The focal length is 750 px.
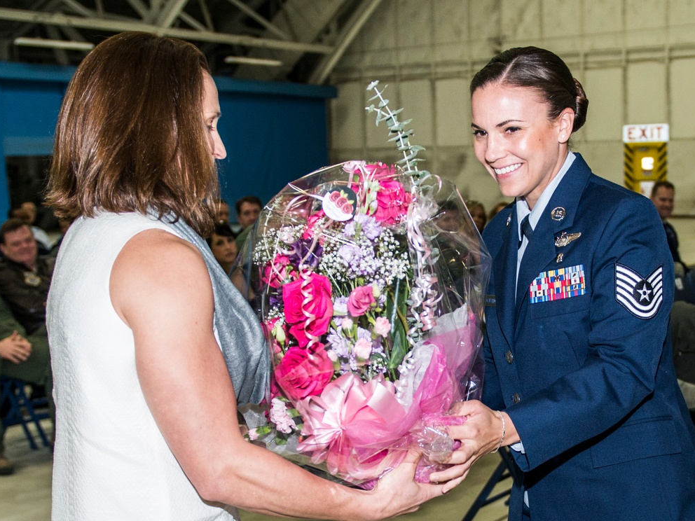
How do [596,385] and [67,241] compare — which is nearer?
[67,241]

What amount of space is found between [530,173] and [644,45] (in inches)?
432

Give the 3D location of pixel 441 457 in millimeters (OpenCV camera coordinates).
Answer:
(153, 321, 1220)

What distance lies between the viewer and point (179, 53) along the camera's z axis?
1.09 metres

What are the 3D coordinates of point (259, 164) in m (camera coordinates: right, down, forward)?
(-1.61, -1.75, 13.74)

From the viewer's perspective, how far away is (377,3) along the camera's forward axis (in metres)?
13.4

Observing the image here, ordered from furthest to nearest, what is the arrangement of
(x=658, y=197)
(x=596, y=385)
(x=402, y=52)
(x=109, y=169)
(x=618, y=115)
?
(x=402, y=52) → (x=618, y=115) → (x=658, y=197) → (x=596, y=385) → (x=109, y=169)

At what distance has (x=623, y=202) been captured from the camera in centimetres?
137

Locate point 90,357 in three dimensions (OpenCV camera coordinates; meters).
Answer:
(-0.35, 0.13, 1.01)

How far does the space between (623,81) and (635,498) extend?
11187 millimetres

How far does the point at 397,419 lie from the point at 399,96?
13139 mm

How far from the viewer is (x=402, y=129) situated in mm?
1398

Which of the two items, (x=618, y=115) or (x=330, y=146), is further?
(x=330, y=146)

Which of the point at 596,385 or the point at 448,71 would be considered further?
the point at 448,71

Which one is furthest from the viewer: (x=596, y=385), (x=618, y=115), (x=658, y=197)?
(x=618, y=115)

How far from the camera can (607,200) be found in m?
1.40

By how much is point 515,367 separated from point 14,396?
3940 mm

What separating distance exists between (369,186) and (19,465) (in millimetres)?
3868

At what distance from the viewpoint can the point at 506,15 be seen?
40.8 feet

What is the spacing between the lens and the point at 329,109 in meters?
14.9

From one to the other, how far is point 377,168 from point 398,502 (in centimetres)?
57

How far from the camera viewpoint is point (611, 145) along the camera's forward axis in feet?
38.1

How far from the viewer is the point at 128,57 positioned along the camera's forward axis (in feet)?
3.49
